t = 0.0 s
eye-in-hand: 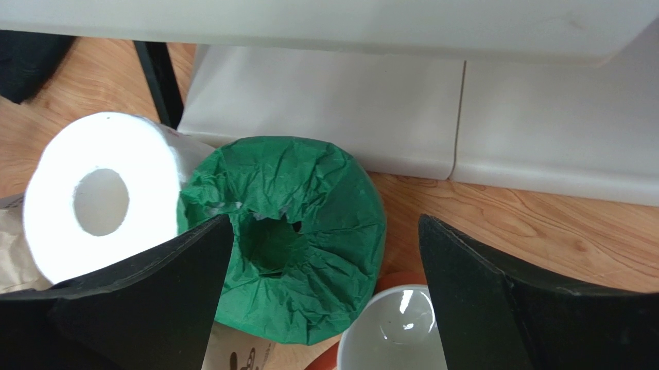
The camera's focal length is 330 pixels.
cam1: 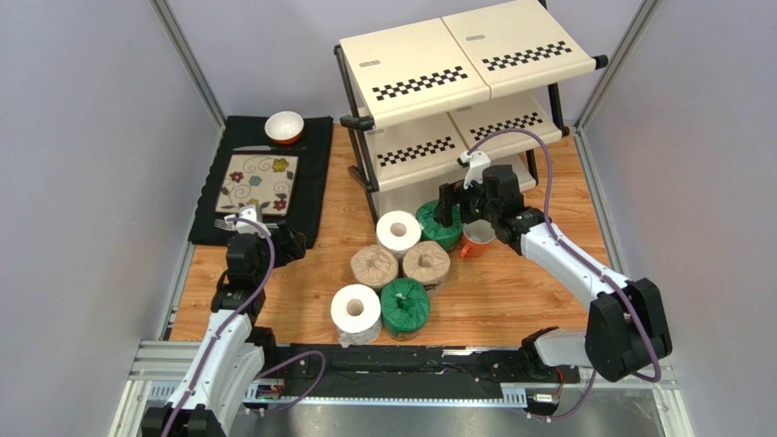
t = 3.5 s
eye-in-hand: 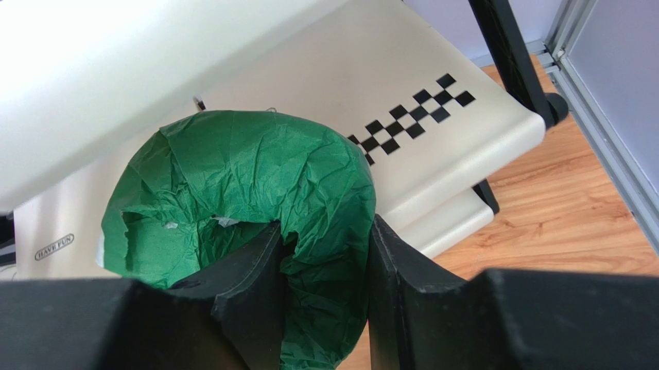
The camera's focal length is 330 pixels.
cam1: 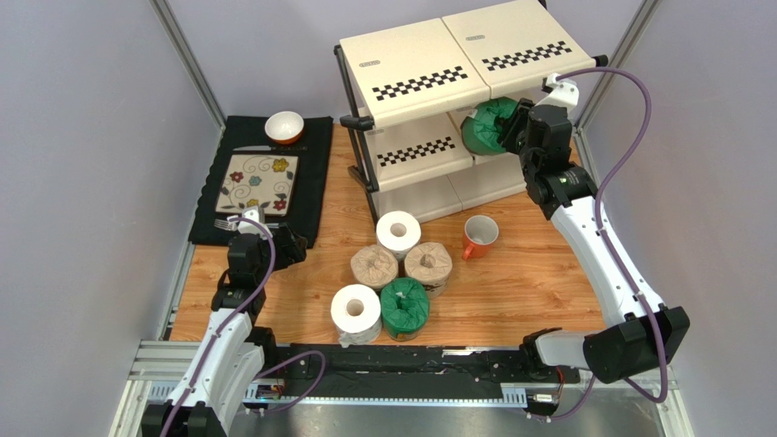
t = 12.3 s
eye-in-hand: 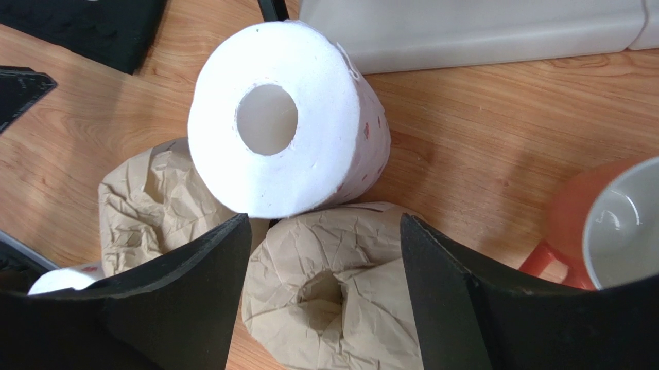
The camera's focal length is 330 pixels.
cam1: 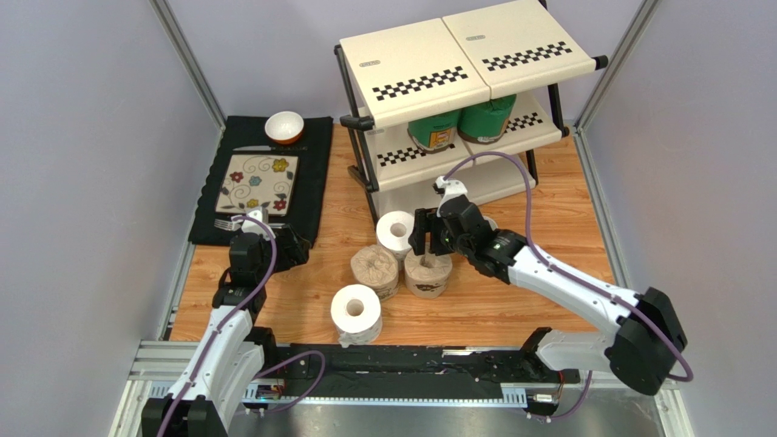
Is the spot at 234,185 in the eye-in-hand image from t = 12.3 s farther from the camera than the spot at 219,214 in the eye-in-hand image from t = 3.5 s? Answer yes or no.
Yes.
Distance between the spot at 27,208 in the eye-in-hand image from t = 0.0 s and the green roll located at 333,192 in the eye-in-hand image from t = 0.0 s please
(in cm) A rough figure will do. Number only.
18
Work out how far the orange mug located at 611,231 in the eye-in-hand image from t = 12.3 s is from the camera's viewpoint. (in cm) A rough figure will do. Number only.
23
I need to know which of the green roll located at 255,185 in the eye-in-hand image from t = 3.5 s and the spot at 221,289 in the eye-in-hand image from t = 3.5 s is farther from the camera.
green roll located at 255,185 in the eye-in-hand image from t = 3.5 s
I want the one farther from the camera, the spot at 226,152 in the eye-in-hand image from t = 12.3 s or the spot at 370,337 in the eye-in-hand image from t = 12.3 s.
spot at 226,152 in the eye-in-hand image from t = 12.3 s
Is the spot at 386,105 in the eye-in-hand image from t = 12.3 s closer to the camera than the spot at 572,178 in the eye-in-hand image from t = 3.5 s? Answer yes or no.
Yes.
